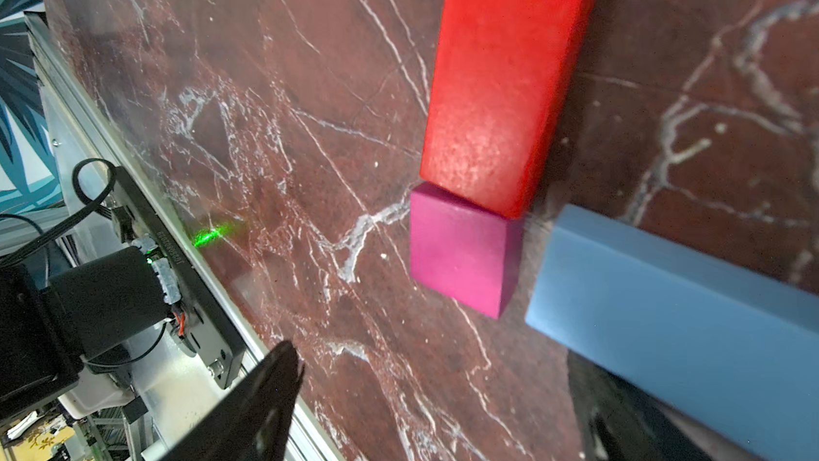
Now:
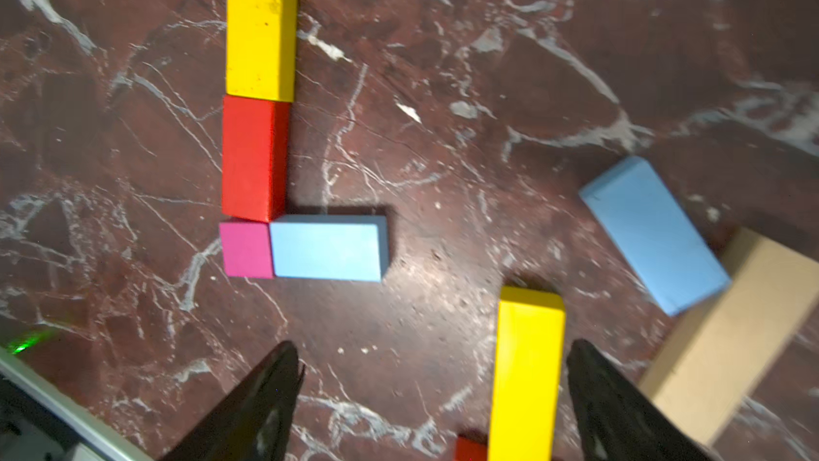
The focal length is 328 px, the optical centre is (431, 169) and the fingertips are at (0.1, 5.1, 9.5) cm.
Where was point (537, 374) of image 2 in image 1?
out of view
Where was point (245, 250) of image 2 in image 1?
[454, 255]
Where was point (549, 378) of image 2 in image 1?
out of view
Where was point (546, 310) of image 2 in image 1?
out of view
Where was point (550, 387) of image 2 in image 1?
out of view
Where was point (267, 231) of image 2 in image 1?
[504, 234]
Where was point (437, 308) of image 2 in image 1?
out of view
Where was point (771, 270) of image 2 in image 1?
out of view
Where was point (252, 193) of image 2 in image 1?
[487, 148]
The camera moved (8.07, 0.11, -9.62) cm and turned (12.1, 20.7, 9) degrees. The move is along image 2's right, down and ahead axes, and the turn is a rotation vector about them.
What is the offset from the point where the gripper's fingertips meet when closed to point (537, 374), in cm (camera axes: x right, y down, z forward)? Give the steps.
Match in image 1: out of view, so can't triangulate
Depth ~ 15.9 cm
Right of the camera ~ 5.2 cm
Down from the camera ~ 9.3 cm
Offset = (right, down, depth) - fingertips = (5.2, 9.3, 15.9) - (0.1, 5.1, 9.5) = (5.1, 4.2, 6.4) cm
Between the fingers? no
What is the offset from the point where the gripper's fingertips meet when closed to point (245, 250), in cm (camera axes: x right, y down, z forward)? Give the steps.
Match in image 1: (454, 255)
Lens distortion: small
Corrected for the turn = (454, 255) rotated by (-12.1, -20.7, -9) degrees = (351, 344)
Parallax in x = 351 - 245 = 106 px
Pixels from centre = 351 - 431 = -80 px
Depth = (focal length * move right - pixels from centre * move ahead) / parallax = (328 * 8.07 - (-80) * (-9.62)) / 106 = (2646.96 - 769.6) / 106 = 1877.36 / 106 = 17.7 cm
Right of the camera ~ -10.0 cm
Down from the camera ~ 4.1 cm
Offset = (right, down, depth) - fingertips = (-10.0, 4.1, 17.7) - (0.1, 5.1, 9.5) = (-10.1, -1.0, 8.2) cm
Between the fingers? no
